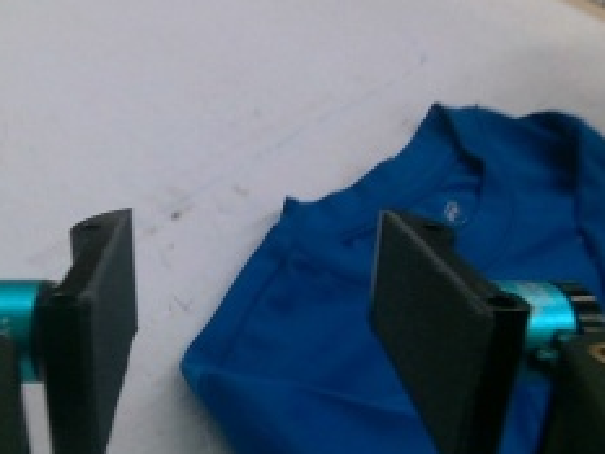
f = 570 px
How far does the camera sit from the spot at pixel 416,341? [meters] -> Roughly 0.097 m
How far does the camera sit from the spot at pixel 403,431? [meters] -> Roughly 0.178 m
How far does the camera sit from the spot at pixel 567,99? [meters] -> Roughly 0.379 m
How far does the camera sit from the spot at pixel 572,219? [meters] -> Roughly 0.286 m
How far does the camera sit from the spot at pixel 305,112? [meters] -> Roughly 0.286 m
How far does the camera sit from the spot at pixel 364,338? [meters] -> Roughly 0.199 m
